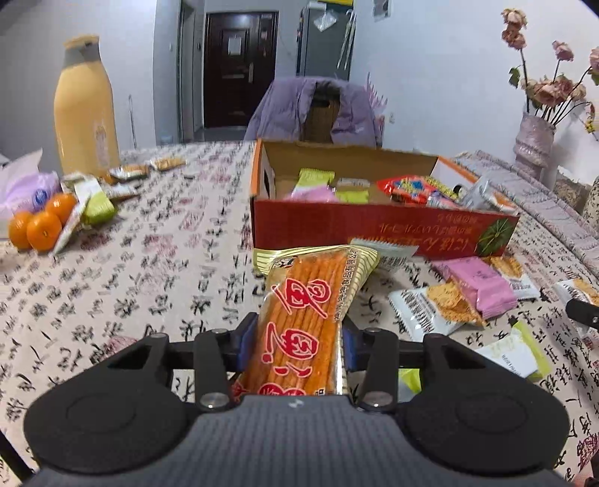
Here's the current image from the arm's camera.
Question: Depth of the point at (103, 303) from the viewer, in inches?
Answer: about 8.1 inches

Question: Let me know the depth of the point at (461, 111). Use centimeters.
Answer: about 105.4 centimeters

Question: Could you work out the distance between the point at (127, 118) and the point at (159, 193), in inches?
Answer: about 99.7 inches

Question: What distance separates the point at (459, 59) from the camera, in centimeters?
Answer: about 96.2 centimeters

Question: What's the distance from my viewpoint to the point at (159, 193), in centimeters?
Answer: about 39.5 centimeters

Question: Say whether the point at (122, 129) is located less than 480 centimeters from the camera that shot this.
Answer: yes

